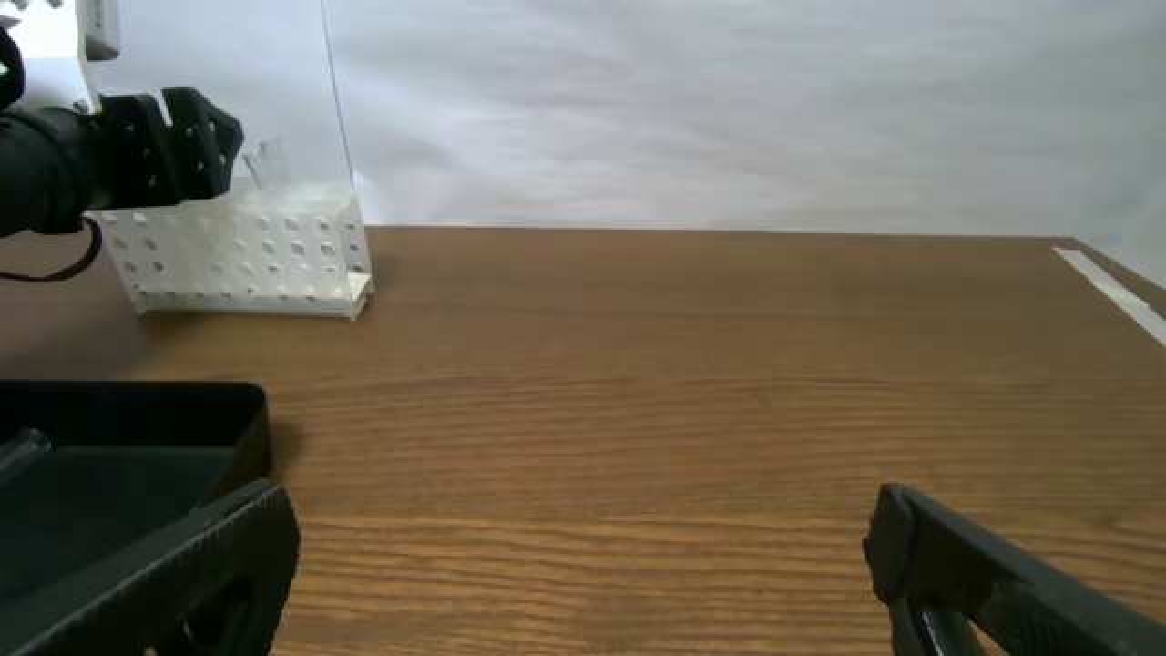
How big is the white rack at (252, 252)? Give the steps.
Real size ≈ 18.7 cm
Opposite edges: (110, 251), (367, 251)
Apparent size = 367 - 110 = 257 px
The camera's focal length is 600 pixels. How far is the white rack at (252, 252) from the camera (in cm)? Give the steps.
Depth = focal length · real size / apparent size = 600 · 18.7 / 257 = 43.7 cm
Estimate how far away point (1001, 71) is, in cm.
56.4
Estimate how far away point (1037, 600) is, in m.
0.066
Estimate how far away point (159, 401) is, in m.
0.328
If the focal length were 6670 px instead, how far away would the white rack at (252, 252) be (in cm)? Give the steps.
Depth = focal length · real size / apparent size = 6670 · 18.7 / 257 = 485.3 cm
